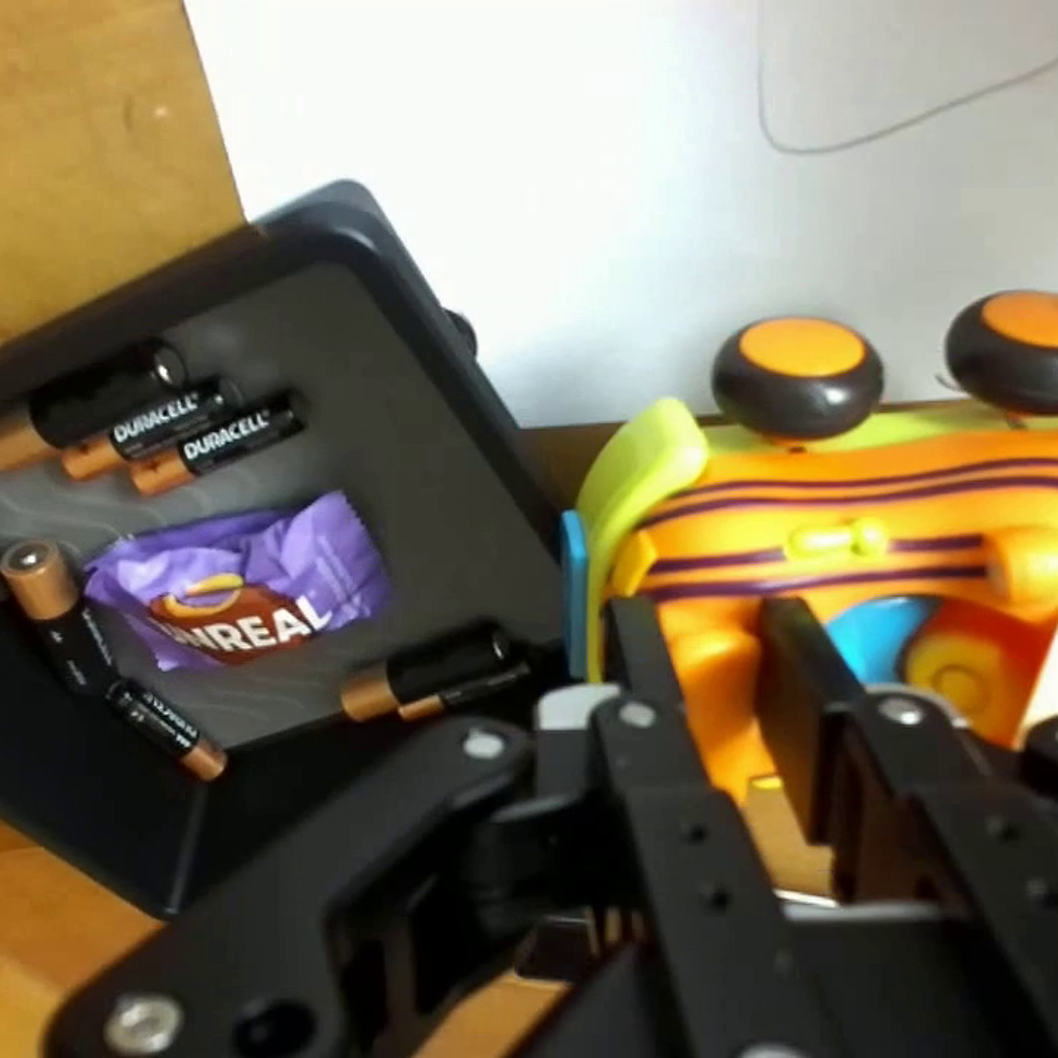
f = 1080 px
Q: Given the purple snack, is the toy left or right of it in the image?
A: Right.
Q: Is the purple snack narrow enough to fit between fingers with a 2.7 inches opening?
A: Yes.
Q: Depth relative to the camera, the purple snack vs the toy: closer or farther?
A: Farther.
